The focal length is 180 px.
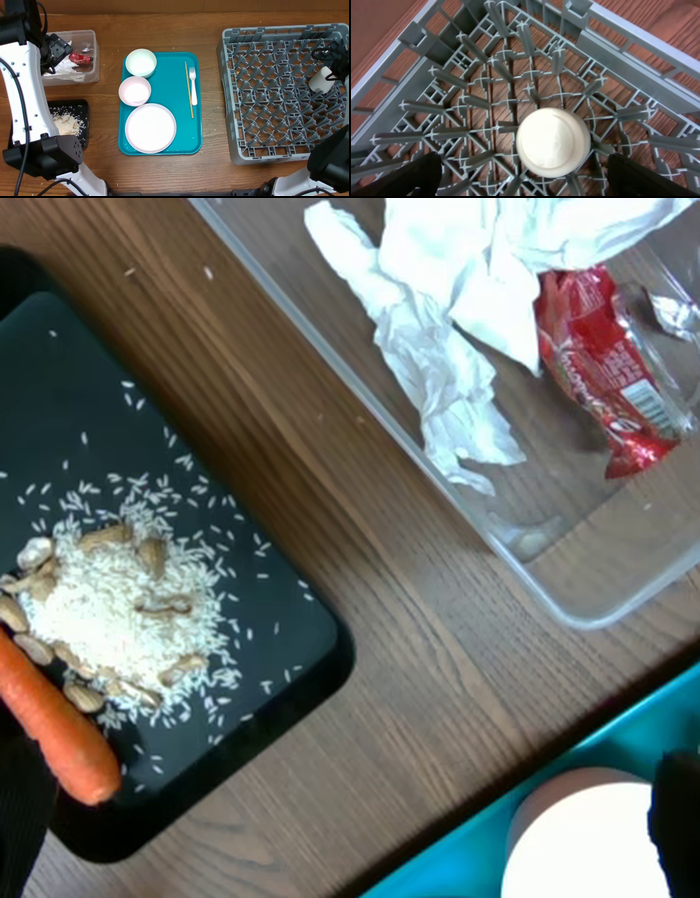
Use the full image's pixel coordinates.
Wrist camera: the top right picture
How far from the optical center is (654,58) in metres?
0.255

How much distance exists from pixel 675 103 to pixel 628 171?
0.194 metres

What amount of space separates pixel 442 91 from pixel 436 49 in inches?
2.58

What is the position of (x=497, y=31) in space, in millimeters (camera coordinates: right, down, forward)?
(-44, -109, 294)

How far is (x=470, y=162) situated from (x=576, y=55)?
21.6 centimetres

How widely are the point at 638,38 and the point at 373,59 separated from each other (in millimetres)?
432

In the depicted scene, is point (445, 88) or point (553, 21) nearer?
point (553, 21)

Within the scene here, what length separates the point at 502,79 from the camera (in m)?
0.276

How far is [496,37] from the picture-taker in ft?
0.934

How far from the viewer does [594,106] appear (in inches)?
9.94

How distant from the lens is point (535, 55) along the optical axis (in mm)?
278

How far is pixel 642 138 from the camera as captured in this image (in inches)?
9.52

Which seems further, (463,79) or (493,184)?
(463,79)

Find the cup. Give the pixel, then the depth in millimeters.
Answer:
(552, 143), 135 millimeters

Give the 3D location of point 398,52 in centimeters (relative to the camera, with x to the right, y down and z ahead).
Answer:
(-15.3, -5.4, 21.4)

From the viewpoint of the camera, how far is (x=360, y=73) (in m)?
0.334

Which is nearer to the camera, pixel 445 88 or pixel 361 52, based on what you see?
pixel 445 88

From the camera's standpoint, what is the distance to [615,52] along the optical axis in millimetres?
212
